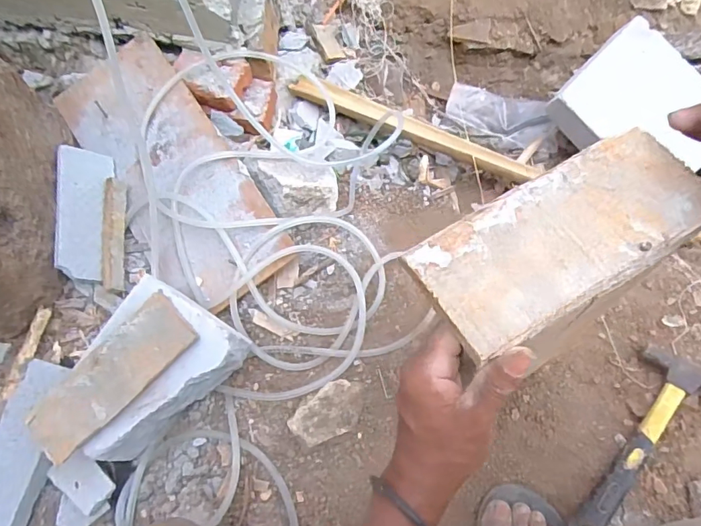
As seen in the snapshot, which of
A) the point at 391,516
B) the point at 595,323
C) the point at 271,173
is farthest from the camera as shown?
the point at 271,173

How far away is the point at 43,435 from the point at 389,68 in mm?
814

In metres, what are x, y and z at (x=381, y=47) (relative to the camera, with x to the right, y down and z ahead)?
(0.057, -0.405, 0.915)

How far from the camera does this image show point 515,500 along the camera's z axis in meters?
0.545

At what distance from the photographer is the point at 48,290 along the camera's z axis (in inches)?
25.61

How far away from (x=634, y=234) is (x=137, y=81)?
71.0 cm

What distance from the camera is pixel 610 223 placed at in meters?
0.324

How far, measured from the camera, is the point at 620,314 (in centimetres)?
64.7

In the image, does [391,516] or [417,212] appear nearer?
[391,516]

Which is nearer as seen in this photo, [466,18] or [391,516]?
[391,516]

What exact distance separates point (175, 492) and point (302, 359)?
0.214 m

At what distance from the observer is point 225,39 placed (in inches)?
29.09

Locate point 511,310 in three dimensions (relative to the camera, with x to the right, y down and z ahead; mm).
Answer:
(100, 29, 304)

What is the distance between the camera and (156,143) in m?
0.728

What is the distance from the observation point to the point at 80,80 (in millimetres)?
767

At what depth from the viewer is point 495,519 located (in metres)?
0.532

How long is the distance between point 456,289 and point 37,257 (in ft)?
1.858

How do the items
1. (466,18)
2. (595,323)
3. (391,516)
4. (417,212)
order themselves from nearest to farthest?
(391,516)
(595,323)
(417,212)
(466,18)

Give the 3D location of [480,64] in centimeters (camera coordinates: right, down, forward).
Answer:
(26.4, -40.4, 99.3)

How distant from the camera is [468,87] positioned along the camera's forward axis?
0.994m

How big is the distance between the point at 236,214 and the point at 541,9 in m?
0.710

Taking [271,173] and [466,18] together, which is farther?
[466,18]

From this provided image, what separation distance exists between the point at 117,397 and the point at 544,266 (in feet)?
1.530
